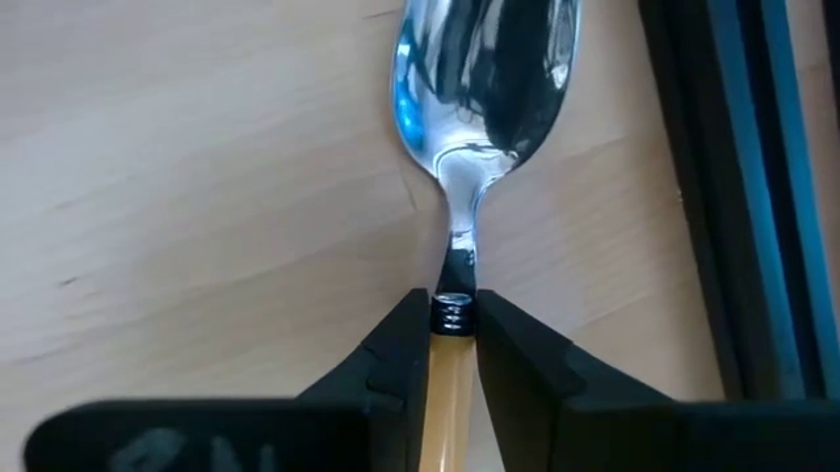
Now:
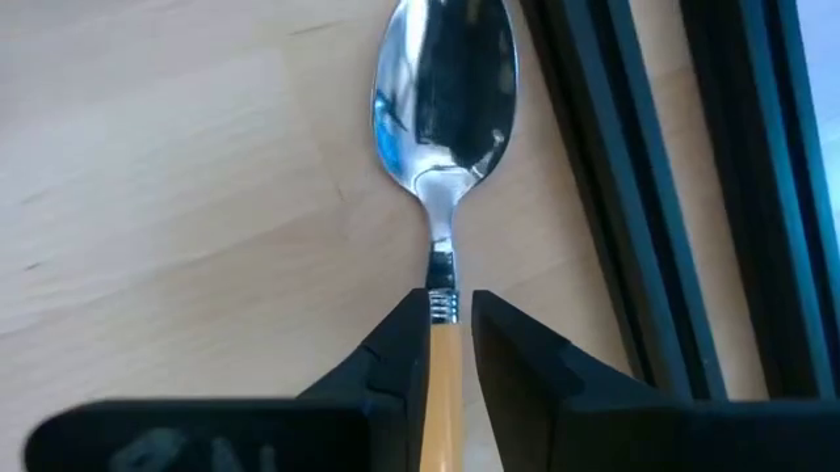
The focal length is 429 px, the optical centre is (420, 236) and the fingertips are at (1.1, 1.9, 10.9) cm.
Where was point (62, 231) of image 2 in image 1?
[98, 242]
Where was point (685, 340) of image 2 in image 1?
[809, 373]
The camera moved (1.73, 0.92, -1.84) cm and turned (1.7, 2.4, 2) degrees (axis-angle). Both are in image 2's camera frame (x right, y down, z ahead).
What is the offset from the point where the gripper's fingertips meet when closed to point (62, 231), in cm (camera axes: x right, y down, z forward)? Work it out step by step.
In image 1: (98, 242)
Lens distortion: small
Corrected for the turn = (98, 242) rotated by (-1.7, -2.4, -2) degrees = (69, 267)
Parallax in y = 267 - 231 = 36 px
Pixels from centre = 267 - 236 = 31 px
Depth = (focal length × move down - pixels from centre × move ahead) / parallax = (429 × 0.92 - 31 × (-1.84)) / 36 = (394.68 - (-57.04)) / 36 = 451.72 / 36 = 12.5 cm
Right of the camera ≈ -10.6 cm
Down from the camera ≈ -0.2 cm
From the fingertips = (right, down, depth) - fingertips = (-10.6, -0.2, 12.5) - (1.1, 1.9, 10.9) = (-11.7, -2.1, 1.6) cm
Between the fingers? no
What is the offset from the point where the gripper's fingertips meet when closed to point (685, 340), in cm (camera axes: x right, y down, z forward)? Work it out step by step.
In image 1: (809, 373)
Lens distortion: small
Corrected for the turn = (809, 373) rotated by (-1.7, -2.4, -2) degrees = (785, 369)
Parallax in x = 785 - 685 = 100 px
Pixels from centre = 785 - 420 = 365 px
Depth = (focal length × move right - pixels from centre × move ahead) / parallax = (429 × 1.73 - 365 × (-1.84)) / 100 = (742.17 - (-671.6)) / 100 = 1413.77 / 100 = 14.1 cm
Right of the camera = (x - centre x) × depth / focal length = (685 - 420) × 14.1 / 429 = 8.7 cm
Down from the camera = (y - centre y) × depth / focal length = (340 - 236) × 14.1 / 429 = 3.4 cm
From the fingertips = (right, down, depth) - fingertips = (8.7, 3.4, 14.1) - (1.1, 1.9, 10.9) = (7.6, 1.5, 3.2) cm
Between the fingers? no
